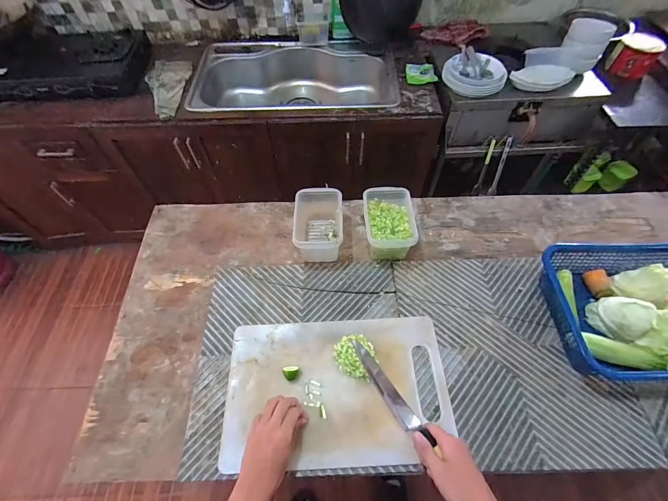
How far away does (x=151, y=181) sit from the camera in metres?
1.43

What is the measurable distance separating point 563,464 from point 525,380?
0.13 meters

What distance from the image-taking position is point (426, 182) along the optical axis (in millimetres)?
1448

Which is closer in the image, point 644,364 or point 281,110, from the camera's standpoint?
point 644,364

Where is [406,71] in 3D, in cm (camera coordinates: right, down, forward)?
(29.5, -72.4, 132.1)

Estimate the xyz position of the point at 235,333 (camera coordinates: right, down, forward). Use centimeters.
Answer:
(-19.6, 16.7, 65.2)

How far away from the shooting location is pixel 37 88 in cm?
130.0

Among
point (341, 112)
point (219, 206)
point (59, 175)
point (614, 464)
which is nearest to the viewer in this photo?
point (614, 464)

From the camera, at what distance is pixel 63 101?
131.1cm

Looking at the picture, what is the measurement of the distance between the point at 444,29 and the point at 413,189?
2.333 ft

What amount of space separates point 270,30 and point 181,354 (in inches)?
57.64

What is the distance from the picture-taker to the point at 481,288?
2.304 feet

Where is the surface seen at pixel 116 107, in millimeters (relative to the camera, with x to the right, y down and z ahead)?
(-855, -562, 1282)

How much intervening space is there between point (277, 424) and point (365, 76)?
145.7 centimetres

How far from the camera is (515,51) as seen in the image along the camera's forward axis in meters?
1.36

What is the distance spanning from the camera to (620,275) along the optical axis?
66.3 cm

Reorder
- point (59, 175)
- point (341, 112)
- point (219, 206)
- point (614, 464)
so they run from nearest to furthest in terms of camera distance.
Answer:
point (614, 464)
point (219, 206)
point (341, 112)
point (59, 175)

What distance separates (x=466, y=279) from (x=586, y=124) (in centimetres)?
102.5

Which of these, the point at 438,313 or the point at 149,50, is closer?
the point at 438,313

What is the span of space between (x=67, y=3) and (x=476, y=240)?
191.2cm

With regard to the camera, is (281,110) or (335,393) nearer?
(335,393)

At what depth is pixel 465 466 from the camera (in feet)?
1.49

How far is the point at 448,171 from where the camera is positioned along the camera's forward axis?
1473 mm
